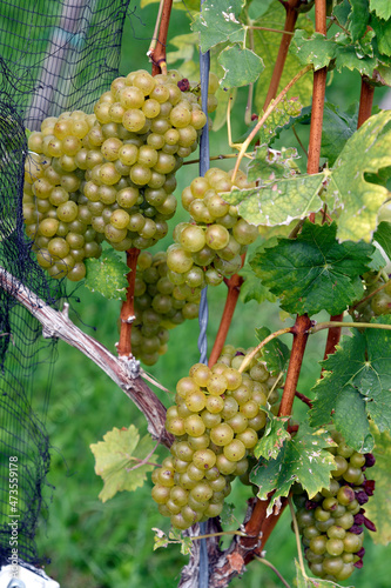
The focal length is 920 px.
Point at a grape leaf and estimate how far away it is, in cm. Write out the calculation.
Location: (314, 269)
Endpoints: (254, 271), (366, 269)
Span in pixels = √((366 - 254)² + (271 - 269)²) = 112 px
Real span ≈ 7.1 cm
Depth = focal length · real span / span in pixels = 920 · 7.1 / 112 = 58.3 cm
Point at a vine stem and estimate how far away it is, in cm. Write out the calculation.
Location: (362, 118)
Endpoints: (331, 353), (366, 80)
Span in pixels = √((366 - 331)² + (353 - 80)²) = 275 px
Real span ≈ 18.3 cm
Depth = focal length · real span / span in pixels = 920 · 18.3 / 275 = 61.2 cm
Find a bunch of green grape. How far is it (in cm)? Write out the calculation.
Location: (110, 169)
Endpoints: (38, 259), (211, 75)
Span in pixels = √((211 - 38)² + (259 - 75)²) = 253 px
Real span ≈ 16.5 cm
Depth = focal length · real span / span in pixels = 920 · 16.5 / 253 = 60.0 cm
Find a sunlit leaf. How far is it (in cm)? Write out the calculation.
Location: (121, 460)
Endpoints: (105, 501), (133, 425)
Span in pixels = √((133 - 105)² + (501 - 425)²) = 81 px
Real span ≈ 6.3 cm
Depth = focal length · real span / span in pixels = 920 · 6.3 / 81 = 71.6 cm
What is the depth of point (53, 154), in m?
0.62
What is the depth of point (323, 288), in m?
0.58
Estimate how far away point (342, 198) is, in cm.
53.4
